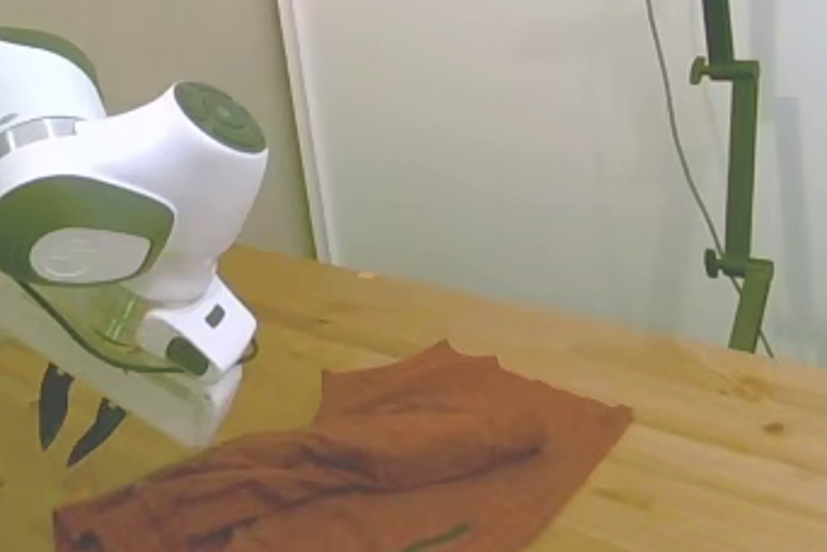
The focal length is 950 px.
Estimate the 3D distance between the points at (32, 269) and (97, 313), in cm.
10.4
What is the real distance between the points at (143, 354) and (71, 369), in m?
0.066
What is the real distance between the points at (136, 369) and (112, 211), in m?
0.184
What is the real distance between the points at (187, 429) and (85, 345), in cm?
9.6
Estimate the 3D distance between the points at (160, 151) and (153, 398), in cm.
21.9
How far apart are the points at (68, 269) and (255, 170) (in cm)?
12.6
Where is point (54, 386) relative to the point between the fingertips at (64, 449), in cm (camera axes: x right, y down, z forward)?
0.4, -6.0, -3.8
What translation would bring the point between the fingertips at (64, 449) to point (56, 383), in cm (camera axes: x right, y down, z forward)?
0.7, -6.3, -4.0
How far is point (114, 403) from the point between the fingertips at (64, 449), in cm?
9.0
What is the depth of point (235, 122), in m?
0.599
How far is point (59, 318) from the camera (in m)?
0.687
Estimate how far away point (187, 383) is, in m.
0.676
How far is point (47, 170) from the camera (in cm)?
53.6
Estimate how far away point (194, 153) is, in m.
0.572
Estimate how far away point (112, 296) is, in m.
0.630
